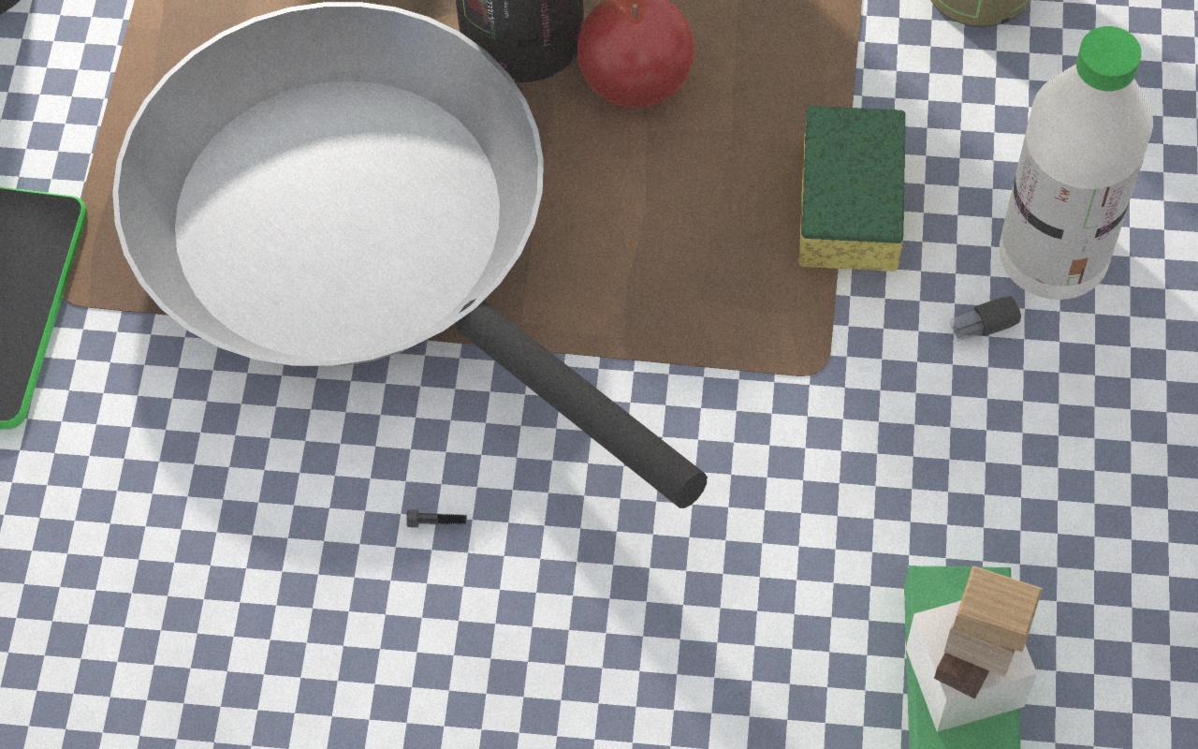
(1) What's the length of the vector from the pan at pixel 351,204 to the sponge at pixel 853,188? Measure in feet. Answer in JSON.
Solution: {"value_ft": 0.9}
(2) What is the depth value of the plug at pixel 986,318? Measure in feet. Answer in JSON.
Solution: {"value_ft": 4.2}
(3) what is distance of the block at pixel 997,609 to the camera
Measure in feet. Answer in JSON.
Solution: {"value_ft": 3.5}
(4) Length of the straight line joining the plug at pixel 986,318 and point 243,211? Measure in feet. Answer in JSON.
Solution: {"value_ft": 1.4}
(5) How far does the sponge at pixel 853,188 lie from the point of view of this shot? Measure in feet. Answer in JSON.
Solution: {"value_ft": 4.3}
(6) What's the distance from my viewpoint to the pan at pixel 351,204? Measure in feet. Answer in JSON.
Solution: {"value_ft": 4.4}
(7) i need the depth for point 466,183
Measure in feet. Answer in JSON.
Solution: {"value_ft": 4.4}
